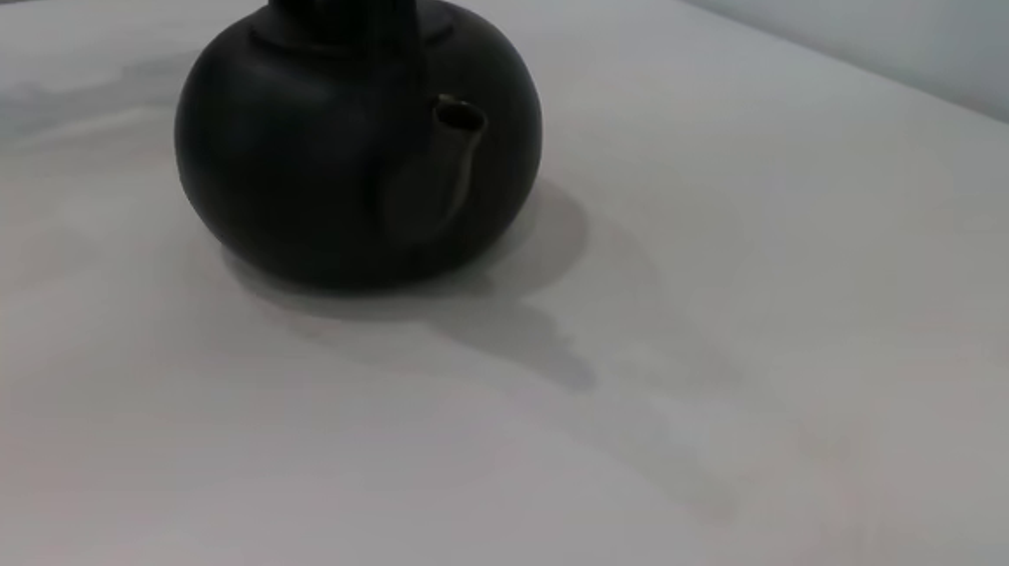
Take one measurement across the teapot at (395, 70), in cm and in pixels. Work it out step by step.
Actual size: about 11.3 cm
Opposite edges: (251, 14), (540, 127)
Apparent size = sqrt((540 - 251)^2 + (127 - 14)^2) = 310 px
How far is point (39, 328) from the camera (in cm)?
36.5
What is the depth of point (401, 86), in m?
0.341
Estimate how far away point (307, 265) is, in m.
0.356
